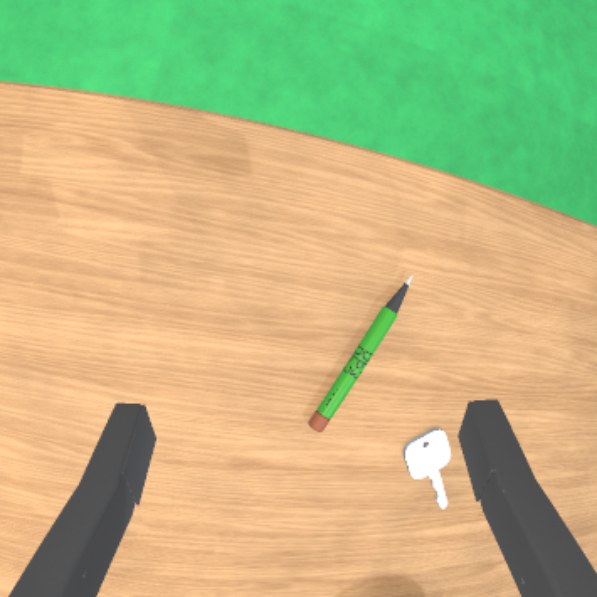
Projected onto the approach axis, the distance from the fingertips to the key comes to 3.2 in.
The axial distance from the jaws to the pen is 3.7 in.
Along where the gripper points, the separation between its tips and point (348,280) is 4.6 in.
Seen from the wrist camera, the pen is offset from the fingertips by 1.1 in to the right.
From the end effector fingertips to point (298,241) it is 4.6 in.
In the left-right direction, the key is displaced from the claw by 2.9 in to the right.
